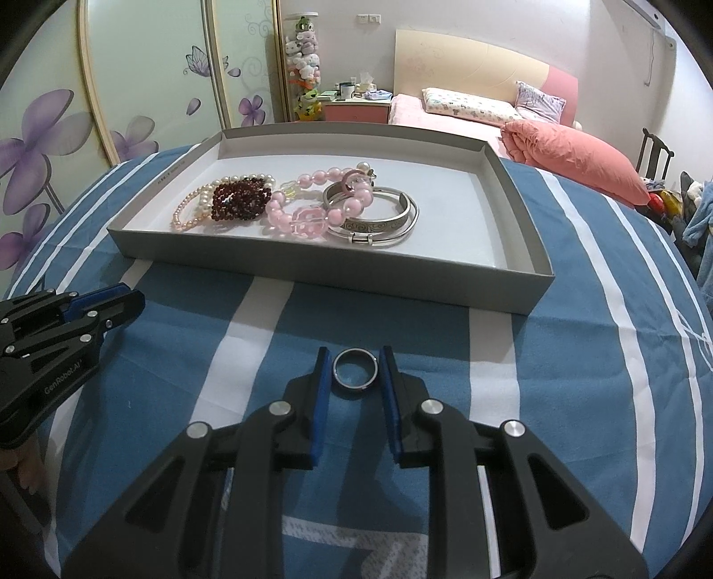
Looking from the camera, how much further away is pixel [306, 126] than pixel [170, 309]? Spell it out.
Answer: Twelve centimetres.
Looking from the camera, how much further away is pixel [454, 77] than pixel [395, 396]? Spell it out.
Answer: One hundred thirty-three centimetres.
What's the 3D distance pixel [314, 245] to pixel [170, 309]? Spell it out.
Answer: Eleven centimetres.
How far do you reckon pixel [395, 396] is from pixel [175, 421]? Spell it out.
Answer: Eleven centimetres.
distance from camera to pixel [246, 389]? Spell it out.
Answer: Twelve centimetres.
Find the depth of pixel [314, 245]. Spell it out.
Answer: Thirteen centimetres.
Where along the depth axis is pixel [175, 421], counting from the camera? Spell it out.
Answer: Ten centimetres.
